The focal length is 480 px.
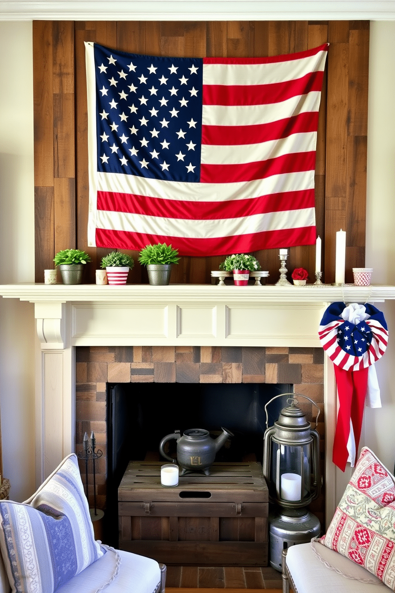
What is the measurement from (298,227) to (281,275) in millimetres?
291

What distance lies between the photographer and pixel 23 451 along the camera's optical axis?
8.75 ft

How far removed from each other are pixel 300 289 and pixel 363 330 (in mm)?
379

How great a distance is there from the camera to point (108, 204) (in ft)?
8.56

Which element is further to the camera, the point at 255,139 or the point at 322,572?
the point at 255,139

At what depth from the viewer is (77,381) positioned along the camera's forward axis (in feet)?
8.72

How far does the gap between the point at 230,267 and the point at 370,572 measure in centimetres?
144

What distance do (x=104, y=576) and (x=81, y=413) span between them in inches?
39.6

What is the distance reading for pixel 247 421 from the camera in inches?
115

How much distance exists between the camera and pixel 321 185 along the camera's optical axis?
2619 mm

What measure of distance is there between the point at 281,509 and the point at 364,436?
605 mm

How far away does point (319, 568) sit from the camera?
1833 mm

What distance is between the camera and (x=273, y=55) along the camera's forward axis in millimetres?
2566

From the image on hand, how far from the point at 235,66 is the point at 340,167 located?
2.55 feet

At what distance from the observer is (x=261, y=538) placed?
2.43 m

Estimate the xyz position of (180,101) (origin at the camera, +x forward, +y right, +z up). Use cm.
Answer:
(259, -9, 105)

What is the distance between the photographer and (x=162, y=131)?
102 inches

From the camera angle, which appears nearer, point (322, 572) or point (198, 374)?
point (322, 572)

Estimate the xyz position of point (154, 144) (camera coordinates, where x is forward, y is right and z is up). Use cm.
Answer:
(260, -23, 82)

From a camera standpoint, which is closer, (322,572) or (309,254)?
(322,572)

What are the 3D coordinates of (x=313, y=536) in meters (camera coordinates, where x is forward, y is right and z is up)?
(2.38, 0.57, -1.18)
